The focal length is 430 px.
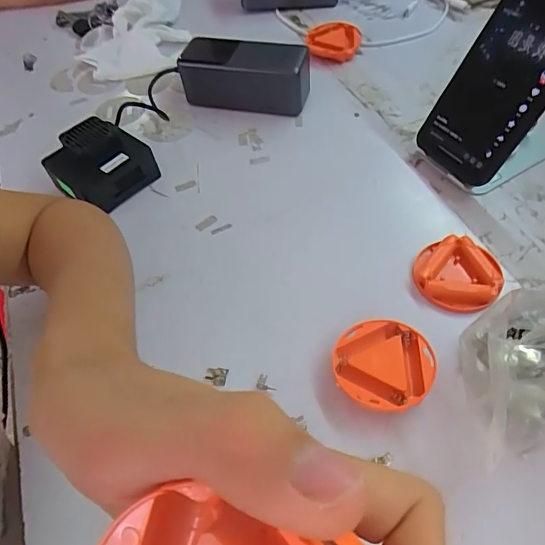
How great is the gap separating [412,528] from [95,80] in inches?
22.53

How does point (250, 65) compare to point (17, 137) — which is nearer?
point (250, 65)

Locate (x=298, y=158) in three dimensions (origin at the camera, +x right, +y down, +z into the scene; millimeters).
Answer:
(26, -112, 437)

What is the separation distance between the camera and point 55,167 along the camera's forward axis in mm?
395

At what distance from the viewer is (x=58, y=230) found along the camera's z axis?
0.280 m

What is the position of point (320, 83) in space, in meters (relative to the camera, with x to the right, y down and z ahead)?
(0.055, -0.211, 0.496)

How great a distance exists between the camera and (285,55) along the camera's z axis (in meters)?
0.445

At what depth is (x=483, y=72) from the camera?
359 millimetres

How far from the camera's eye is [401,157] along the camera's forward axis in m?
0.419

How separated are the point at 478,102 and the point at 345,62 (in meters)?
0.208

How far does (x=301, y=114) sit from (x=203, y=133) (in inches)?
4.13

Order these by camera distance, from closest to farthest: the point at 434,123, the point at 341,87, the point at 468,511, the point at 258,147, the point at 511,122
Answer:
1. the point at 468,511
2. the point at 511,122
3. the point at 434,123
4. the point at 258,147
5. the point at 341,87

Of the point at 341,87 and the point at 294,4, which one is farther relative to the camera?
the point at 294,4

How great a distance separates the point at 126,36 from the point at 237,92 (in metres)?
0.206

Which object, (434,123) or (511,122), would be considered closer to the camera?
(511,122)

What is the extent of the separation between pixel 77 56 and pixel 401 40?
403 mm

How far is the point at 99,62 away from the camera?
537 millimetres

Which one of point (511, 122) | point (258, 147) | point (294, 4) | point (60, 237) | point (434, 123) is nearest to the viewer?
point (60, 237)

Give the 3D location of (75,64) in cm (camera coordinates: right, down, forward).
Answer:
(-24.4, -25.7, 56.2)

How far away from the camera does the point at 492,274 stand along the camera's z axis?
31.4 cm

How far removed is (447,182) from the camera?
1.283ft

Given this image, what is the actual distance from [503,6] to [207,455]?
0.420 metres

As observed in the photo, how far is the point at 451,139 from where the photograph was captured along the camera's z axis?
15.02 inches
